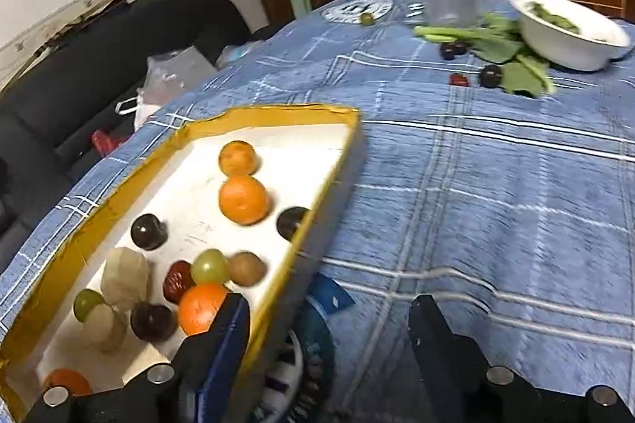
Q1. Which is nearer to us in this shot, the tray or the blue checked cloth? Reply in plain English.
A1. Looks like the blue checked cloth.

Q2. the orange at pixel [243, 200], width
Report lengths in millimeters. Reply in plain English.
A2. Maybe 36 mm.

